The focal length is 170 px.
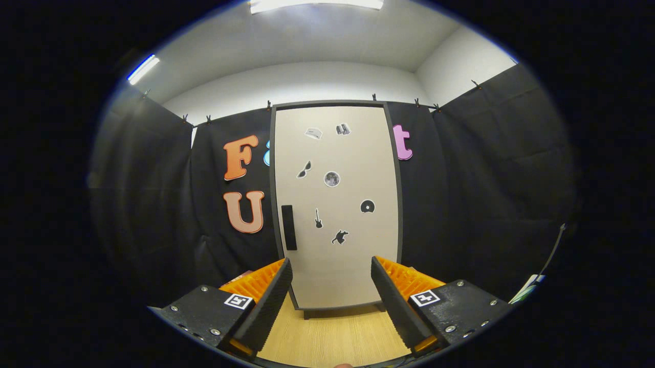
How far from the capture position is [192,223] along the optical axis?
81.1 cm

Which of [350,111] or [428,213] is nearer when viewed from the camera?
[350,111]

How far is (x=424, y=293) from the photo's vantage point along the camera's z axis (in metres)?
0.069

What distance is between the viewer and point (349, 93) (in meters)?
1.284

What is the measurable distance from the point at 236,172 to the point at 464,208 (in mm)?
1510

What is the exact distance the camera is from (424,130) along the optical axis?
1008mm

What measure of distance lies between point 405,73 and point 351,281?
2377mm

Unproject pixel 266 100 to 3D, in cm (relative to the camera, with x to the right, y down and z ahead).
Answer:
(-57.0, -88.8, 116.9)

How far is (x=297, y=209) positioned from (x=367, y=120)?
366mm

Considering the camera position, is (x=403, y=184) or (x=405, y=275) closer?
(x=405, y=275)

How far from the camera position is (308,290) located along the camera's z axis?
0.452 m

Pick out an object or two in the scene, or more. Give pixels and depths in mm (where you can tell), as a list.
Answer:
- pale wooden floor (332, 332)
- black cloth wall (460, 204): 878 mm
- shoe cabinet (337, 204): 455 mm
- dark vertical handle (289, 227): 424 mm

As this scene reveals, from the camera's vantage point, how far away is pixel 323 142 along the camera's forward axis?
0.457 m

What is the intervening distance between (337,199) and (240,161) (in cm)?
81.3

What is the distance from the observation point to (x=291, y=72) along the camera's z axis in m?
1.225

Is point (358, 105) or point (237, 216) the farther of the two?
point (237, 216)

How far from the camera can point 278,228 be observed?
461 mm

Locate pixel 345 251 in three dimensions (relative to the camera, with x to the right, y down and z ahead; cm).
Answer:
(3.7, 20.3, 45.6)
